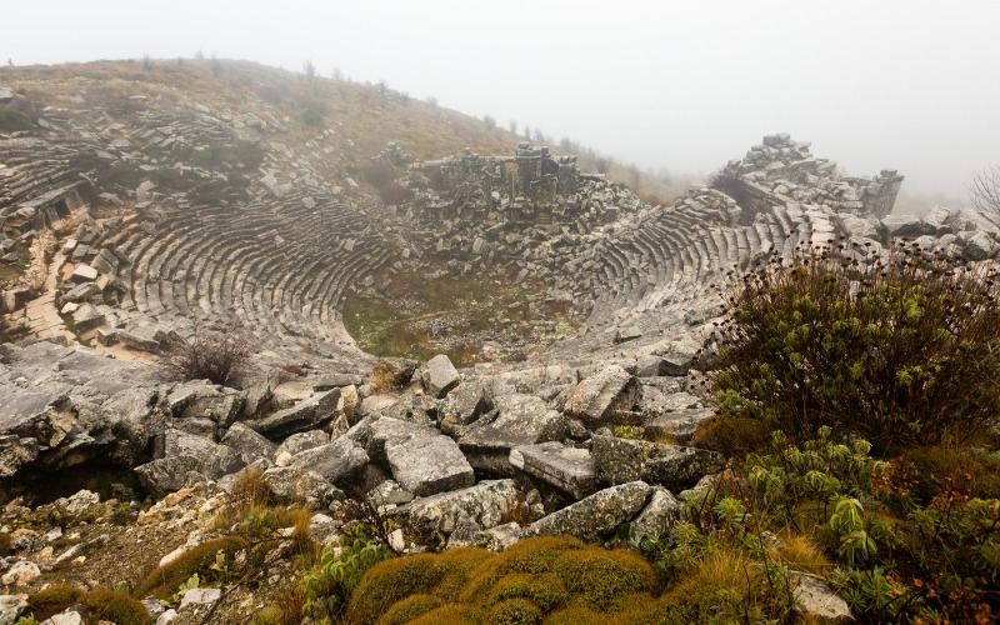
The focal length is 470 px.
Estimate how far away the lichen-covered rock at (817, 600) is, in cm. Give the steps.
Opposite edges: (789, 572), (843, 622)
Actual size ~ 34.3 cm
Apparent size = sqrt((843 - 789)**2 + (622 - 572)**2) = 74 px
Depth = focal length * actual size / apparent size = 470 * 34.3 / 74 = 217.9 cm
